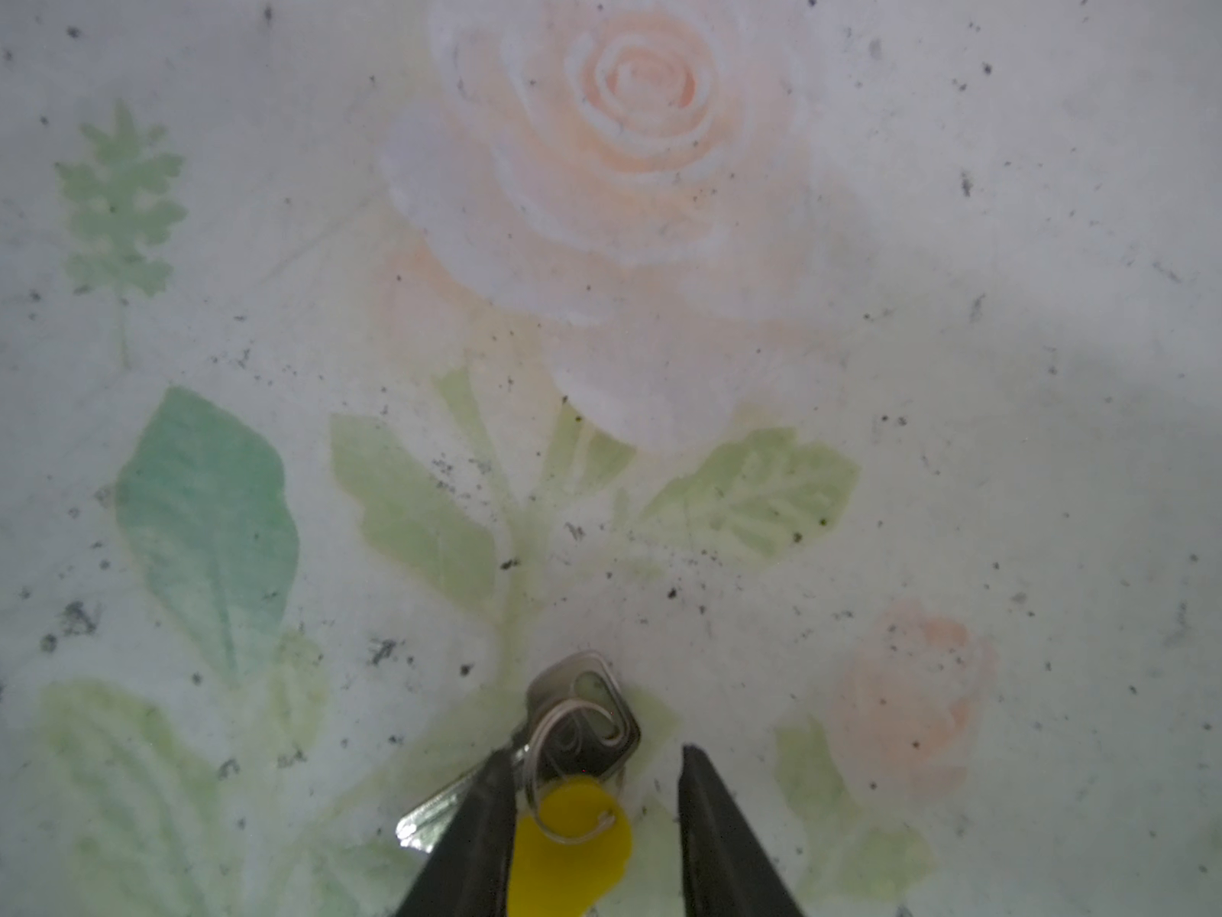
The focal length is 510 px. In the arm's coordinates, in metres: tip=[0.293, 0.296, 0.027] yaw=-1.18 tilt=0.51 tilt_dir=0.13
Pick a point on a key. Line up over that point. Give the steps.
Key: at (588, 743)
Where the gripper would land: (579, 740)
Error right in the image ≈ 0.002 m
Error up in the image ≈ -0.001 m
Image right, in the arm's axes = (cos(yaw), sin(yaw)) = (cos(-1.18), sin(-1.18)) = (0.381, -0.925)
Image up, in the arm's axes = (-sin(yaw), cos(yaw)) = (0.925, 0.381)
Move = error right × image right + error up × image up = 0.002 × (0.381, -0.925) + (-0.001) × (0.925, 0.381) = (0.000, -0.002) m
Target = tip + move = (0.293, 0.296) + (0.000, -0.002) = (0.293, 0.294) m
Distance to move = √(0.000² + (-0.002)²) = 0.002 m
Lined up before the move (within 0.02 m)? 0.002 < 0.02, so yes
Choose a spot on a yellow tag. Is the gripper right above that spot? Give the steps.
Yellow tag: at (562, 876)
Where the gripper would land: (579, 740)
Error right in the image ≈ -0.004 m
Error up in the image ≈ -0.019 m
Image right, in the arm's axes = (cos(yaw), sin(yaw)) = (cos(-1.18), sin(-1.18)) = (0.381, -0.925)
Image up, in the arm's axes = (-sin(yaw), cos(yaw)) = (0.925, 0.381)
Move = error right × image right + error up × image up = -0.004 × (0.381, -0.925) + (-0.019) × (0.925, 0.381) = (-0.019, -0.004) m
Target = tip + move = (0.293, 0.296) + (-0.019, -0.004) = (0.274, 0.292) m
Distance to move = √((-0.019)² + (-0.004)²) = 0.019 m
Lined up (within 0.02 m)? 0.019 < 0.02, so yes
